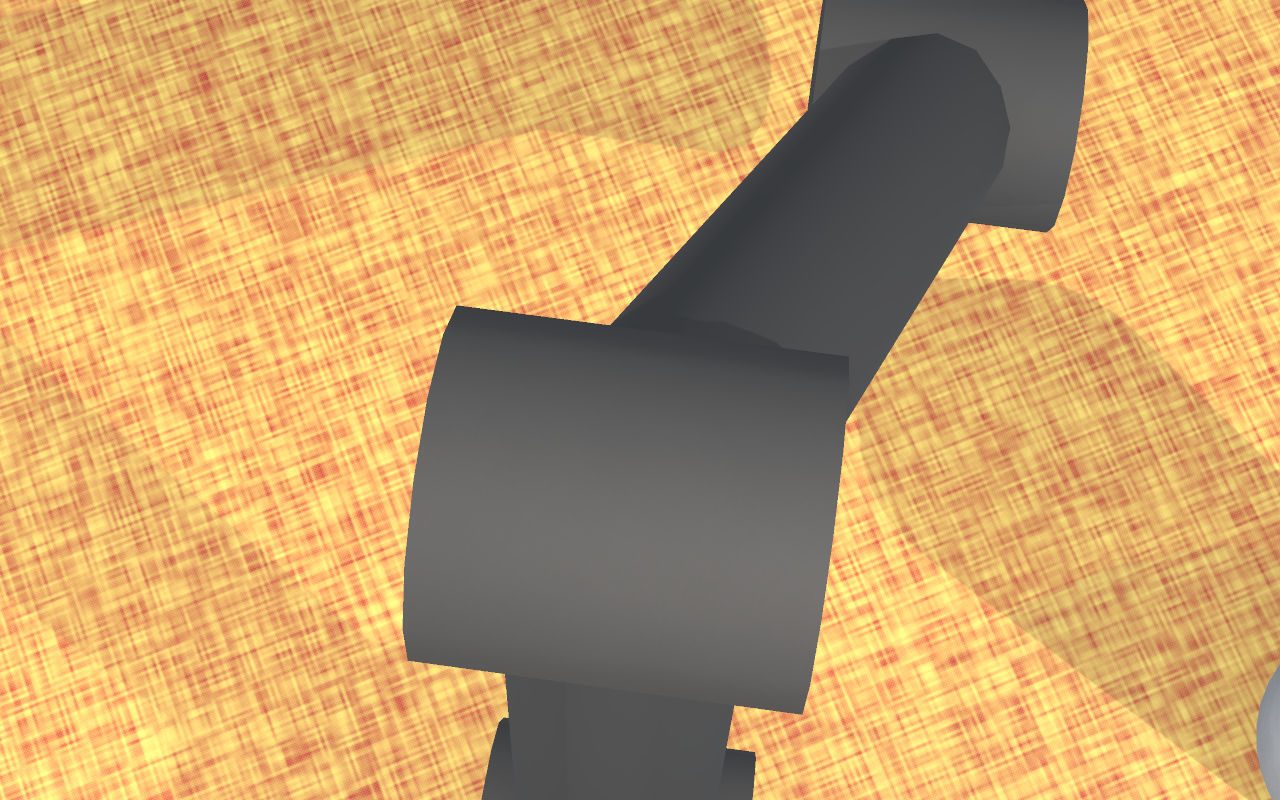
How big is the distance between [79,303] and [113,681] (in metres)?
0.14

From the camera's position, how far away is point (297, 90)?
839 mm

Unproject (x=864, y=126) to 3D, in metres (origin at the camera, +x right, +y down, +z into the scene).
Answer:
(0.055, -0.067, 0.557)

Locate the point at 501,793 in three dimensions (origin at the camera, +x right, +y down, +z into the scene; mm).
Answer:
(-38, 109, 624)

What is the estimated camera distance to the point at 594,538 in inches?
15.61

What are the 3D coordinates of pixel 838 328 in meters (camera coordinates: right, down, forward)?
(0.042, -0.015, 0.475)

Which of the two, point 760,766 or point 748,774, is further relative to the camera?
point 760,766

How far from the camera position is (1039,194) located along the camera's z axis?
0.64m

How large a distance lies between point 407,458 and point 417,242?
0.08 m

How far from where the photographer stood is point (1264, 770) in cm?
76.5

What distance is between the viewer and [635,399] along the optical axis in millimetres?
403

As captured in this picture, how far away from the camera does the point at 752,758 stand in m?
0.64

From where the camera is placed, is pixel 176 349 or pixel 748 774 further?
pixel 176 349

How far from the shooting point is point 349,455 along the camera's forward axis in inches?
31.50

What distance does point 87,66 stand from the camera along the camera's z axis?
0.84 meters

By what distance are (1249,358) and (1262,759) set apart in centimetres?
14.4

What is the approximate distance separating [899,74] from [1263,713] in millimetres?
294

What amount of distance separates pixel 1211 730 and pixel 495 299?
29.2 centimetres

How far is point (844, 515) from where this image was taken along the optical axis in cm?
79.4

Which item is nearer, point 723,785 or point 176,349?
point 723,785
